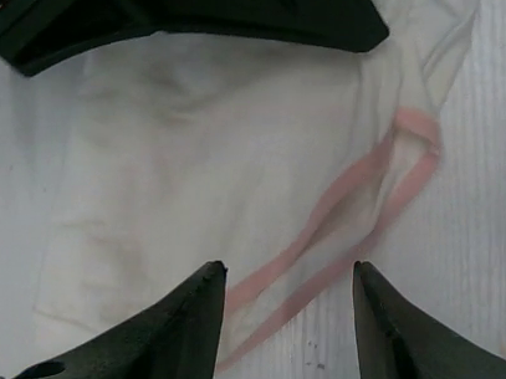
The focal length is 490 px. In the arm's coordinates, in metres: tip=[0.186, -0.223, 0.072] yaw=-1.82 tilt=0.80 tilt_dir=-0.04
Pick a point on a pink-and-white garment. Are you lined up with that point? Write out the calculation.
Pink-and-white garment: at (264, 157)
Where the gripper would land if lowered vertically: (327, 237)
Error right in the image: about -0.027 m
Error up in the image: about 0.034 m
Image right, in the arm's axes = (cos(yaw), sin(yaw)) = (cos(-1.82), sin(-1.82)) = (-0.247, -0.969)
Image up, in the arm's axes = (-sin(yaw), cos(yaw)) = (0.969, -0.247)
Move = error right * image right + error up * image up = -0.027 * (-0.247, -0.969) + 0.034 * (0.969, -0.247) = (0.040, 0.018) m
Goal = tip + move = (0.186, -0.223) + (0.040, 0.018) = (0.226, -0.205) m
Length of the move = sqrt(0.040^2 + 0.018^2) = 0.044 m
Lined up (within 0.02 m)? 0.044 >= 0.02, so no
